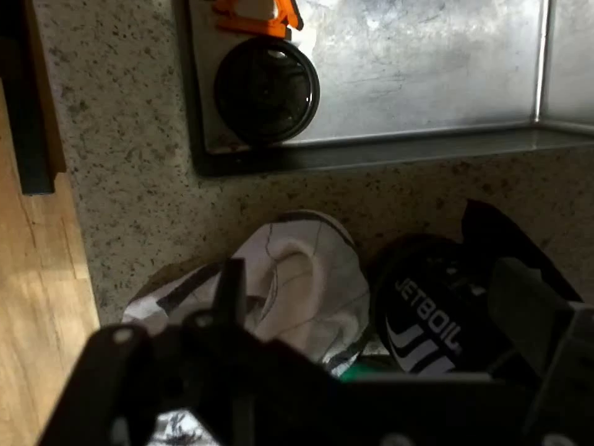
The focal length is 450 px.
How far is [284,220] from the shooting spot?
34.6 centimetres

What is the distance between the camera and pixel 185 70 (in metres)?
0.336

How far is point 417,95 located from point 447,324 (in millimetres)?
333

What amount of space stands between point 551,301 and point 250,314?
9.60 inches

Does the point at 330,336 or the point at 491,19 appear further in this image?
the point at 491,19

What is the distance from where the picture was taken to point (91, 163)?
0.328 meters

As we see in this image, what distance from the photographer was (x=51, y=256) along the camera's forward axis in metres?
1.224

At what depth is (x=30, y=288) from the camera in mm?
1242

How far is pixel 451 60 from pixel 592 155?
187mm

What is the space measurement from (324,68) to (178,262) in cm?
26.7

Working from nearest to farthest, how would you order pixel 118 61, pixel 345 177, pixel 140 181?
pixel 118 61 → pixel 140 181 → pixel 345 177

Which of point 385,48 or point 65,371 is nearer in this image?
point 385,48

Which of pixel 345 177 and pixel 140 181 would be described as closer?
pixel 140 181

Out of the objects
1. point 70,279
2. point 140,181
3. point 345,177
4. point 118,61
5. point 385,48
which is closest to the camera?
point 118,61

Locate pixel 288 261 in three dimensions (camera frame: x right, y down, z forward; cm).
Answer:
(-0.6, 2.7, 31.7)

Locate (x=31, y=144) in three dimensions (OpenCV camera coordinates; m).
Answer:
(-0.642, -0.191, 1.078)

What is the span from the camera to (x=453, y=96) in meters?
0.521

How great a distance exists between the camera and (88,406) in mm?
84

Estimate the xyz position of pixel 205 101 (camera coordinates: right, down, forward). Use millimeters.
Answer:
(-95, -127, 470)

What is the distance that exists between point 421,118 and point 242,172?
0.251m

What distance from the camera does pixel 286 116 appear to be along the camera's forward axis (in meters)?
0.487

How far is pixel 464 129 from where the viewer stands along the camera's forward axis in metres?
0.531

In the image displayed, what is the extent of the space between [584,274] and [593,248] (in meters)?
0.025
